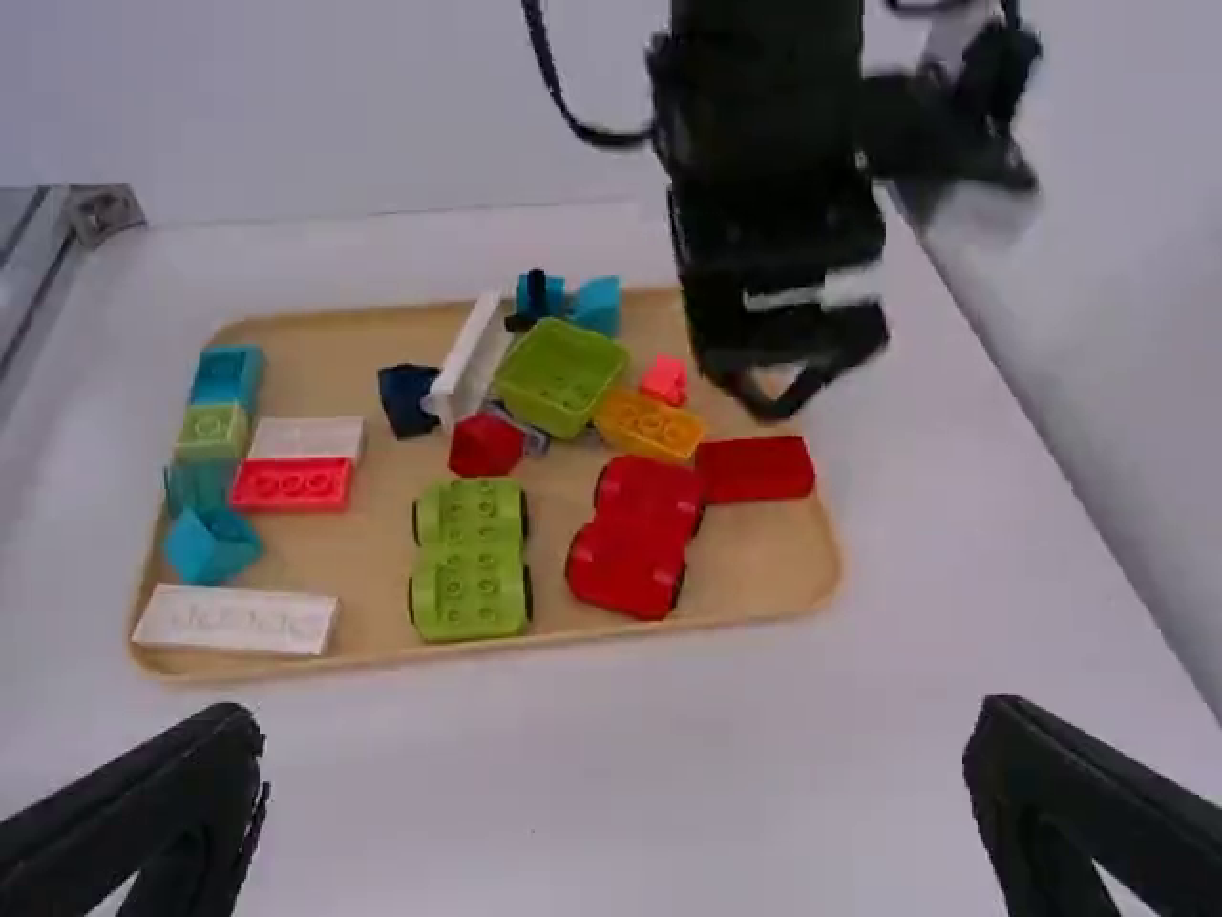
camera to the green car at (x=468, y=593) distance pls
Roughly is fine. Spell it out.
thirty-nine centimetres
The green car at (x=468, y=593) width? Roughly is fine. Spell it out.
six centimetres
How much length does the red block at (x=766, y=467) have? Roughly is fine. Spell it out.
seven centimetres
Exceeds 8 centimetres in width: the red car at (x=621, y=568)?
no
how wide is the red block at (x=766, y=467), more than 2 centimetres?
yes
